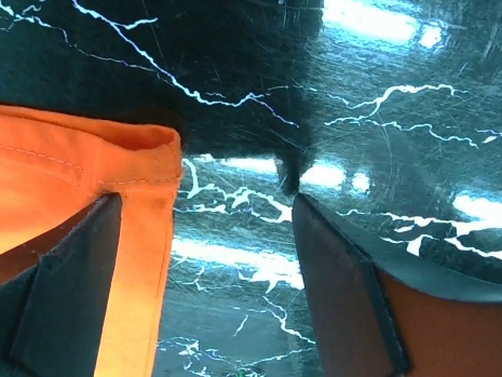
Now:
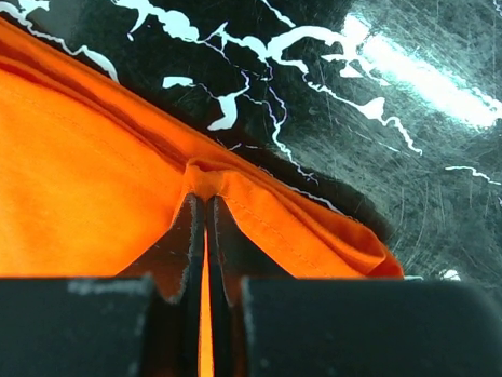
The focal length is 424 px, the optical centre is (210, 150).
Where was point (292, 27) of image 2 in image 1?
out of view
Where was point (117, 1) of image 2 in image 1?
out of view
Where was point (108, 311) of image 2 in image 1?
on the gripper
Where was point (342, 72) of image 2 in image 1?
out of view
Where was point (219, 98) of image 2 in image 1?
out of view
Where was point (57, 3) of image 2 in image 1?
out of view
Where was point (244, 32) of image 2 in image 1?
out of view
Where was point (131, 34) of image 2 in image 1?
out of view
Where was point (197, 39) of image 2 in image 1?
out of view
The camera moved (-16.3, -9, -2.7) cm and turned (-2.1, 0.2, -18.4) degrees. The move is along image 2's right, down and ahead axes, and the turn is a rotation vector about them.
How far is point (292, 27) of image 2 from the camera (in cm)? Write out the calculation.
In image 1: out of view, so can't triangulate
Estimated depth ≈ 13.3 cm
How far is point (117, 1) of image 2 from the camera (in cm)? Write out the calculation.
In image 1: out of view, so can't triangulate
Estimated depth ≈ 13.8 cm
